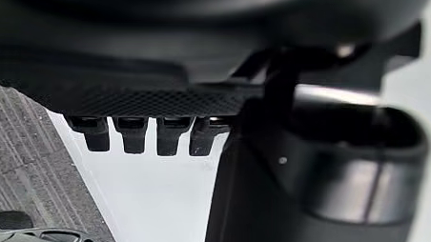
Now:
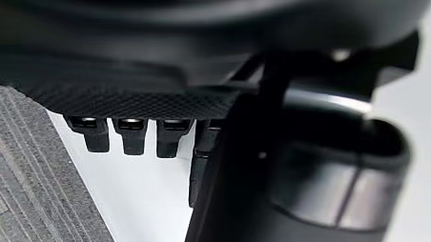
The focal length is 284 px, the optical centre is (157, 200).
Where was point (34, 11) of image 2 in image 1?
on the gripper
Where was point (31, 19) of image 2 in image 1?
on the gripper
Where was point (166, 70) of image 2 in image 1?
on the gripper
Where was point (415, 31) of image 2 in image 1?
on the gripper
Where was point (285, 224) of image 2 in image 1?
on the gripper
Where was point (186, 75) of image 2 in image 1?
on the gripper
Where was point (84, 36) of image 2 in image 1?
on the gripper
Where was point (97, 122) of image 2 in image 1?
on the gripper
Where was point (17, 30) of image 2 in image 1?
on the gripper
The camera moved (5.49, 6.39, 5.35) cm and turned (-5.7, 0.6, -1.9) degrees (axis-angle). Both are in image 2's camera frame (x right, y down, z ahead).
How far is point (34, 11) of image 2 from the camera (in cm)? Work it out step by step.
Same point in image 1: it moves with the camera, so can't triangulate
Depth by eye: about 4.1 cm
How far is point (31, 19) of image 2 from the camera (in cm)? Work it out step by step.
Same point in image 1: it moves with the camera, so can't triangulate
Depth by eye: about 4.2 cm
